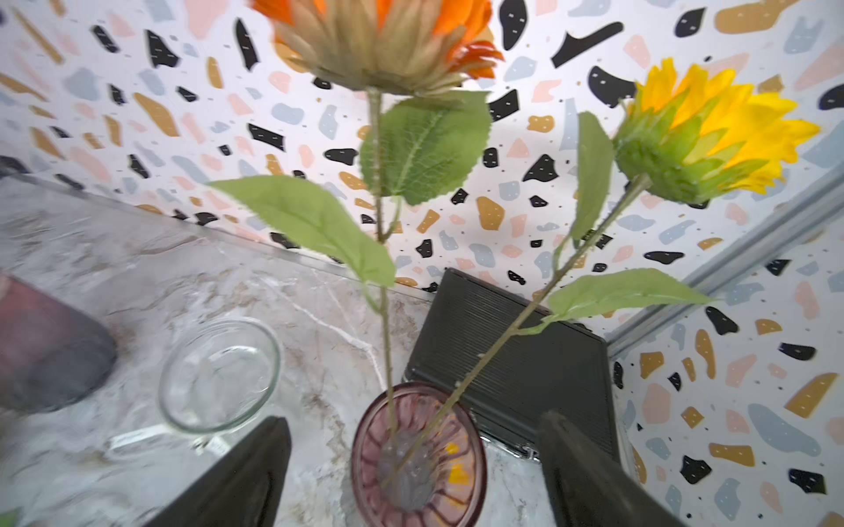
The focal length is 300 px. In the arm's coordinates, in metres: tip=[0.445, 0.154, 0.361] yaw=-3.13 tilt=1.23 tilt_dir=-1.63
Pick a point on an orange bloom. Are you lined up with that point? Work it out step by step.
Orange bloom: at (402, 46)
Going straight down, the gripper lands at: (375, 499)
Error right in the image ≈ -0.021 m, after correcting for the viewing angle (in raw pixels, the point is right of the landing spot)
Error up in the image ≈ 0.113 m
Image right, in the arm's axes = (cos(yaw), sin(yaw)) = (cos(-3.13), sin(-3.13)) = (-1.000, -0.012)
Image up, in the arm's axes = (-sin(yaw), cos(yaw)) = (0.012, -1.000)
Move = error right × image right + error up × image up = -0.021 × (-1.000, -0.012) + 0.113 × (0.012, -1.000) = (0.022, -0.113) m
Goal = tip + move = (0.445, 0.154) + (0.022, -0.113) = (0.467, 0.041) m
Distance to move = √(0.022² + (-0.113)²) = 0.115 m
Lined up (within 0.02 m)? 0.115 ≥ 0.02, so no
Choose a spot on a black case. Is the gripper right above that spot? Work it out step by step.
Black case: at (546, 372)
Going straight down, the gripper lands at: (375, 499)
Error right in the image ≈ 0.250 m
Error up in the image ≈ 0.167 m
Image right, in the arm's axes = (cos(yaw), sin(yaw)) = (cos(-3.13), sin(-3.13)) = (-1.000, -0.012)
Image up, in the arm's axes = (-sin(yaw), cos(yaw)) = (0.012, -1.000)
Move = error right × image right + error up × image up = 0.250 × (-1.000, -0.012) + 0.167 × (0.012, -1.000) = (-0.248, -0.170) m
Goal = tip + move = (0.445, 0.154) + (-0.248, -0.170) = (0.197, -0.016) m
Distance to move = √((-0.248)² + (-0.170)²) = 0.301 m
Lined up (within 0.02 m)? 0.301 ≥ 0.02, so no
